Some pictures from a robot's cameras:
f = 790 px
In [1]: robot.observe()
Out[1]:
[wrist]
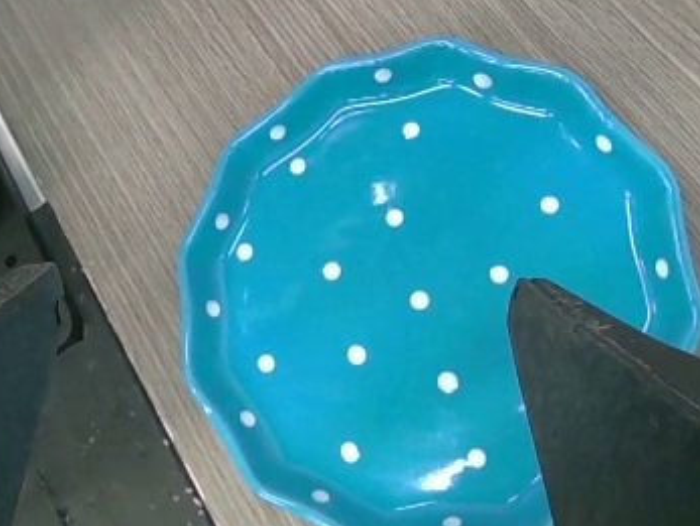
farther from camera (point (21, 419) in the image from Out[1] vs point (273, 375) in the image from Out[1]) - Point (273, 375) in the image from Out[1]
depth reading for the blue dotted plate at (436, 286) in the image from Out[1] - 314 mm
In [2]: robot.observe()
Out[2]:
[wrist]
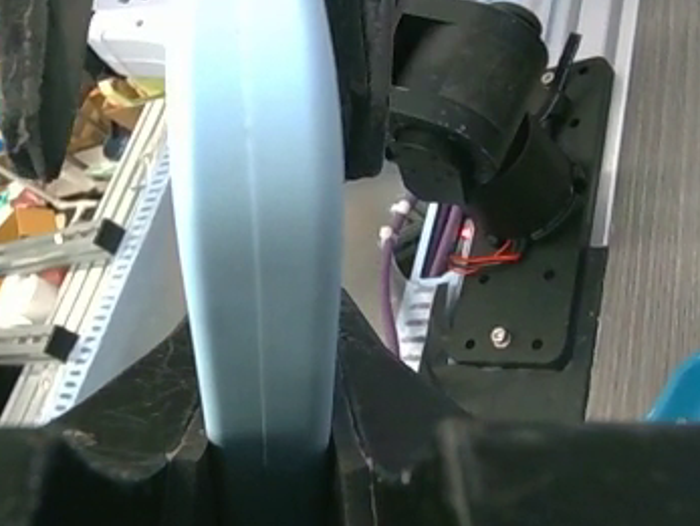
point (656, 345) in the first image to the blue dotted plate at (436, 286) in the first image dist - 204 mm
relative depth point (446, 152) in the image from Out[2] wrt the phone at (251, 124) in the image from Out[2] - 312 mm
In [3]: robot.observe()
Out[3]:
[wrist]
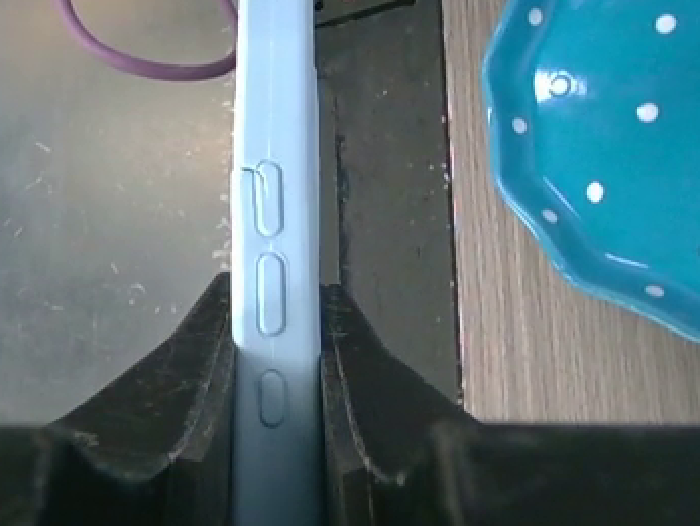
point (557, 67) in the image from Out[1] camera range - 301 mm
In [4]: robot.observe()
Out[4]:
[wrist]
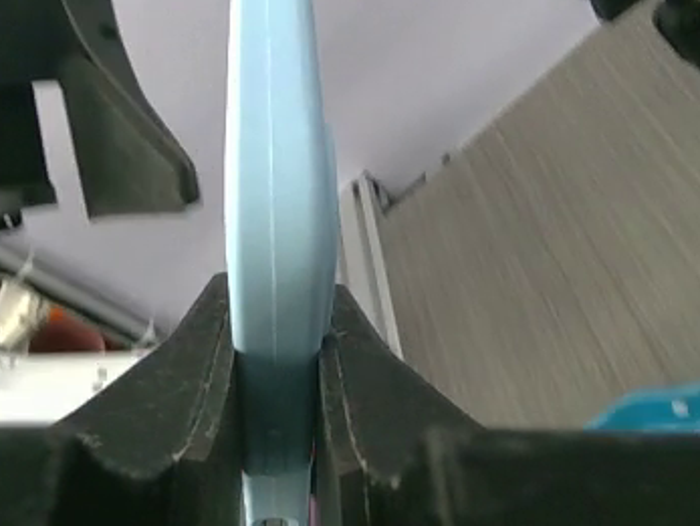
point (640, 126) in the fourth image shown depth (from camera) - 519 mm
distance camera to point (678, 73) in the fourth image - 518 mm
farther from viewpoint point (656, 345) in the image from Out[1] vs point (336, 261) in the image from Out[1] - Point (336, 261) in the image from Out[1]
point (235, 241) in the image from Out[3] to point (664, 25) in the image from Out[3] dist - 260 mm
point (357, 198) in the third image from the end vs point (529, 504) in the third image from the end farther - Point (357, 198) in the third image from the end
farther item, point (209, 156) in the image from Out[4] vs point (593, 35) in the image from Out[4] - Point (209, 156) in the image from Out[4]
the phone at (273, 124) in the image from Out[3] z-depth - 117 mm
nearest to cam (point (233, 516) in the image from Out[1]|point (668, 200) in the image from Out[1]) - Point (668, 200) in the image from Out[1]
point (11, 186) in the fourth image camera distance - 271 mm
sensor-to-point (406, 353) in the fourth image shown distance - 585 mm
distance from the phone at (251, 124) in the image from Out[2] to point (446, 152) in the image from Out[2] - 319 mm
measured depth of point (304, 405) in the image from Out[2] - 70 mm
